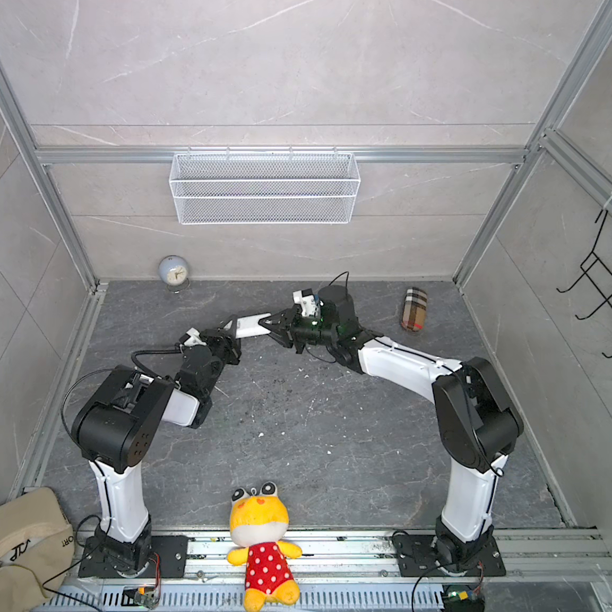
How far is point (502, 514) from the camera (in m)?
0.81
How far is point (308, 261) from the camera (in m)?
1.21
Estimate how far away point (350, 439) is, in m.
0.90
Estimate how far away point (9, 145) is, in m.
0.87
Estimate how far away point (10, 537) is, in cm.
76.2
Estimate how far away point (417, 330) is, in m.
1.10
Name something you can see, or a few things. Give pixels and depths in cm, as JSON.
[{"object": "aluminium rail", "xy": [326, 558], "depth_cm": 76.4}, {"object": "white wire mesh basket", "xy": [207, 192], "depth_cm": 90.0}, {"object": "yellow frog plush toy", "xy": [259, 519], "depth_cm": 72.3}, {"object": "small round clock", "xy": [173, 269], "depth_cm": 115.6}, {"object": "beige cap", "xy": [16, 552], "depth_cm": 75.3}, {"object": "plaid cylindrical can", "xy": [413, 316], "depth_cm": 109.8}]
